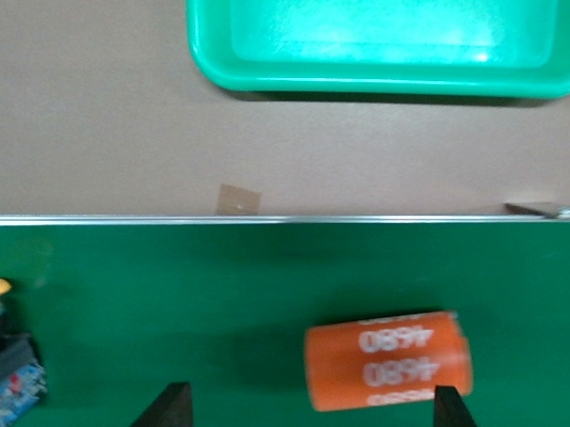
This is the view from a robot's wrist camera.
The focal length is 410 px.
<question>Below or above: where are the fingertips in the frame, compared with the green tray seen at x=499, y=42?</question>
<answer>Below</answer>
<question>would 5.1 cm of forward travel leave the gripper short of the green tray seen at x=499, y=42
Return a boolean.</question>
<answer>True</answer>
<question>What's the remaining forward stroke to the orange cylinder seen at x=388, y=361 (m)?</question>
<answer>0.044</answer>
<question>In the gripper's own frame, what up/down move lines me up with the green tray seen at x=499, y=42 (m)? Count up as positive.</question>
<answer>0.180</answer>
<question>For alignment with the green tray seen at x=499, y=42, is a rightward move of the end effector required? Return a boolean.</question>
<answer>True</answer>
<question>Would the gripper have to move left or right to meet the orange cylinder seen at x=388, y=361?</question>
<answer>right</answer>
